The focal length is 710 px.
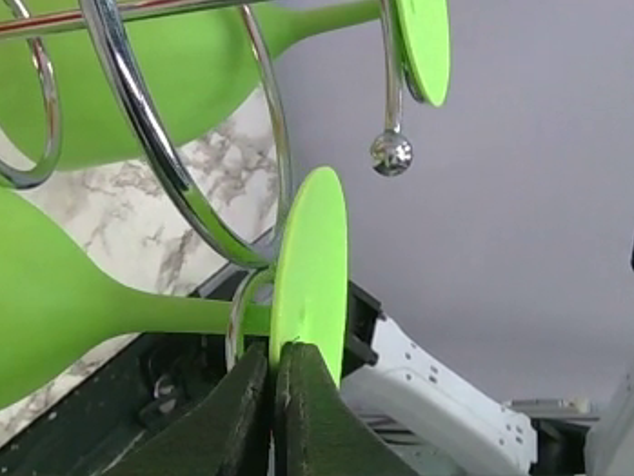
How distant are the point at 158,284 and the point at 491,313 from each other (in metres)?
0.45

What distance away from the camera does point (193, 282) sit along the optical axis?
0.61 meters

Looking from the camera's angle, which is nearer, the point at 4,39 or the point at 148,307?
the point at 148,307

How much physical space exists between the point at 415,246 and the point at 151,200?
0.39 metres

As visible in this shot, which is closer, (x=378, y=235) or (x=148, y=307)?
(x=148, y=307)

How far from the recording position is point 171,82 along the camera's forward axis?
25.8 cm

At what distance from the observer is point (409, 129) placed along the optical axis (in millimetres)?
819

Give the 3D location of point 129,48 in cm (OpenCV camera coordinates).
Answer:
(-3.0, -3.1, 11.7)

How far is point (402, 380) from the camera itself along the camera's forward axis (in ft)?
1.85

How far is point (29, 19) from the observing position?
197mm

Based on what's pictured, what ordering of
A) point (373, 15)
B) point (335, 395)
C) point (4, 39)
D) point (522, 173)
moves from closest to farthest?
point (335, 395) → point (4, 39) → point (373, 15) → point (522, 173)

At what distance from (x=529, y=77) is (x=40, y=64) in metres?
0.62

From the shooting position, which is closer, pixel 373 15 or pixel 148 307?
pixel 148 307

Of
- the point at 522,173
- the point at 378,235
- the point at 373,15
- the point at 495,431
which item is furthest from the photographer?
the point at 378,235

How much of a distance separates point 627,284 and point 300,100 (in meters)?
0.43

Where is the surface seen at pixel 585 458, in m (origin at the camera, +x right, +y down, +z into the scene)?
(0.238, 0.195, 0.621)

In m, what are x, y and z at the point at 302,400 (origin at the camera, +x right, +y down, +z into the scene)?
(-0.002, 0.024, 0.105)

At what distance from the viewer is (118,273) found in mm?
513

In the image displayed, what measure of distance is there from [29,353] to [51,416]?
28.9 cm

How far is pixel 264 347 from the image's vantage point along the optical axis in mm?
137

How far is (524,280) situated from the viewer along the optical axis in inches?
32.88

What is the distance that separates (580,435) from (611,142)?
31.3cm

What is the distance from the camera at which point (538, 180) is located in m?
0.80
